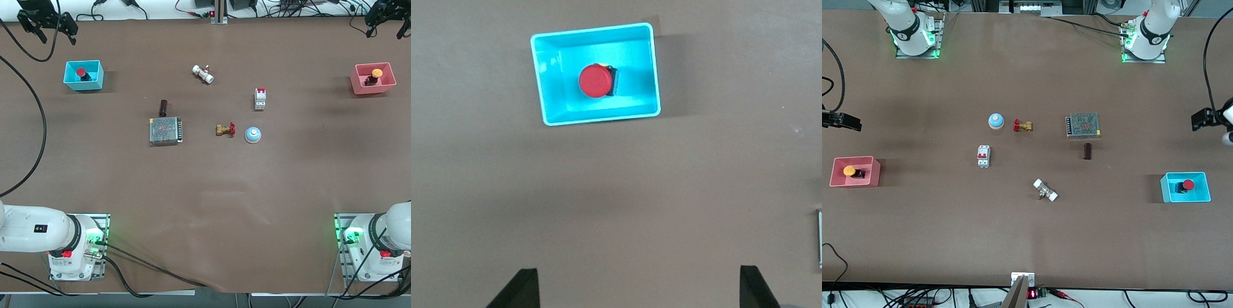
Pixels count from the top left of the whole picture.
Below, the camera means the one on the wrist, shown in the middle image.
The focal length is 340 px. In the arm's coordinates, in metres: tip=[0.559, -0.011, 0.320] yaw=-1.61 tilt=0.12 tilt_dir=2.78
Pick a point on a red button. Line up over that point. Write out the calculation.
Red button: pixel (596, 81)
Where the gripper would land: (664, 142)
Offset right in the picture ~ -0.075 m
Offset up in the picture ~ 0.089 m
Picture right, in the arm's axes = (cos(yaw), sin(yaw)) = (cos(-1.61), sin(-1.61)) = (-0.039, -0.999)
Picture up, in the arm's axes = (-sin(yaw), cos(yaw)) = (0.999, -0.039)
Move = offset right * picture right + offset up * picture up = -0.075 * (-0.039, -0.999) + 0.089 * (0.999, -0.039) = (0.092, 0.071) m
New position = tip + move = (0.559, -0.011) + (0.092, 0.071) = (0.651, 0.060) m
Length of the move = sqrt(0.092**2 + 0.071**2) = 0.116 m
Already lined up (within 0.02 m)? 0.116 >= 0.02, so no
